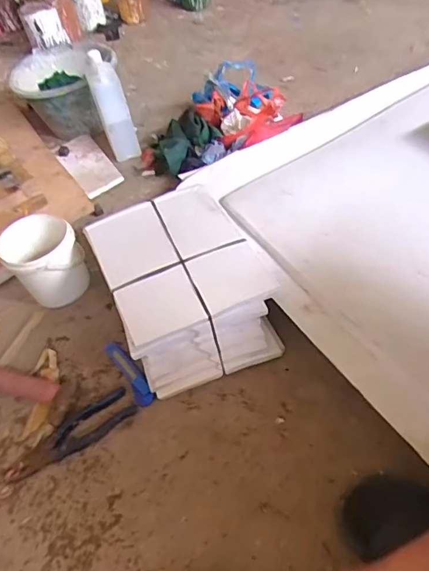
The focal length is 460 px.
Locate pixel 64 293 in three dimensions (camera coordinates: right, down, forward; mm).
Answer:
(-254, 14, 789)

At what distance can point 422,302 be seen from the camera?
26.57 inches

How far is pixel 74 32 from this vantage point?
4.411ft

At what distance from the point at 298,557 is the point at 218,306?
1.068 feet

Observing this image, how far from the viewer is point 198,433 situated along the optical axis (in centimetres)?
64.0

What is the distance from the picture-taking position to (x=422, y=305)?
2.194 ft

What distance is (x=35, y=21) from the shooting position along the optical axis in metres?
1.288

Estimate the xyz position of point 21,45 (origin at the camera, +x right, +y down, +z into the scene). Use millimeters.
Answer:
(-593, -740, 1449)

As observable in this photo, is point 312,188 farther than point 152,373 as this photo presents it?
Yes

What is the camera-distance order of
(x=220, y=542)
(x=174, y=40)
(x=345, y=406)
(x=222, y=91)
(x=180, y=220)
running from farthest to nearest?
(x=174, y=40) > (x=222, y=91) > (x=180, y=220) > (x=345, y=406) > (x=220, y=542)

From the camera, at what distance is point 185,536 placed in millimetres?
563

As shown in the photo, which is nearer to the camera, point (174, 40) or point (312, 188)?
point (312, 188)

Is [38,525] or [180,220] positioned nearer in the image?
[38,525]

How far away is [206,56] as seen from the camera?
1.388 m

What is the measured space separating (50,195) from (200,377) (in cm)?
53.0

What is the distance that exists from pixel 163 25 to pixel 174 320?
1.114 metres

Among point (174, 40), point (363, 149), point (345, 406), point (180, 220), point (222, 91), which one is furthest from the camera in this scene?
point (174, 40)

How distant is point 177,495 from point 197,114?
74.9 cm

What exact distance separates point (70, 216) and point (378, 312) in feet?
2.032

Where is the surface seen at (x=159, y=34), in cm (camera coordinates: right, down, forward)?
(-15.7, -72.7, 134.7)

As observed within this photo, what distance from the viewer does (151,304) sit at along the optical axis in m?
0.643

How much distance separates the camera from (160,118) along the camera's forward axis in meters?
1.082

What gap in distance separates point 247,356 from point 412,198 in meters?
0.384
